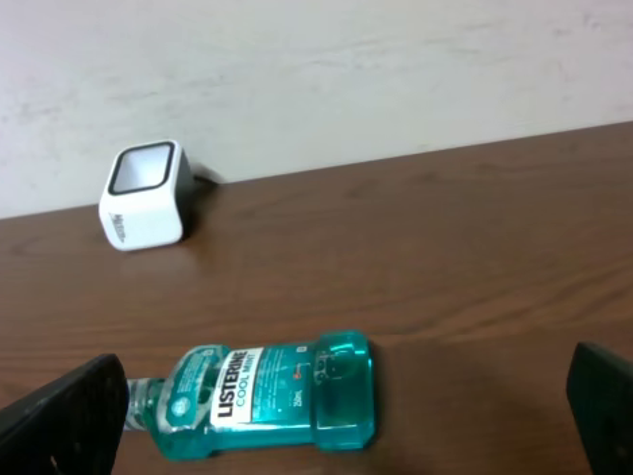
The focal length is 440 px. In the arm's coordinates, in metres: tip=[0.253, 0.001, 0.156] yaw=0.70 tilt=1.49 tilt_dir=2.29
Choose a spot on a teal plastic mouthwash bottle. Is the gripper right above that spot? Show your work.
Teal plastic mouthwash bottle: pixel (277, 394)
Going straight down, the gripper lands: below the picture
Error right in the picture ~ -0.058 m
Error up in the picture ~ 0.106 m
Picture right, in the arm's axes = (cos(yaw), sin(yaw)) = (cos(0.70), sin(0.70)) = (0.765, 0.644)
Picture up, in the arm's axes = (-sin(yaw), cos(yaw)) = (-0.644, 0.765)
Move = error right * picture right + error up * picture up = -0.058 * (0.765, 0.644) + 0.106 * (-0.644, 0.765) = (-0.113, 0.044) m
Target = tip + move = (0.253, 0.001) + (-0.113, 0.044) = (0.140, 0.045) m
Length of the move = sqrt((-0.113)**2 + 0.044**2) = 0.121 m
Lined up (within 0.02 m)? 0.121 >= 0.02, so no
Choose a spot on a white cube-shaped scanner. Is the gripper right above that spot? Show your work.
White cube-shaped scanner: pixel (145, 204)
Going straight down, the gripper lands: below the picture
Error right in the picture ~ -0.230 m
Error up in the picture ~ 0.353 m
Picture right, in the arm's axes = (cos(yaw), sin(yaw)) = (cos(0.70), sin(0.70)) = (0.765, 0.644)
Picture up, in the arm's axes = (-sin(yaw), cos(yaw)) = (-0.644, 0.765)
Move = error right * picture right + error up * picture up = -0.230 * (0.765, 0.644) + 0.353 * (-0.644, 0.765) = (-0.403, 0.122) m
Target = tip + move = (0.253, 0.001) + (-0.403, 0.122) = (-0.150, 0.123) m
Length of the move = sqrt((-0.403)**2 + 0.122**2) = 0.421 m
Lined up (within 0.02 m)? 0.421 >= 0.02, so no
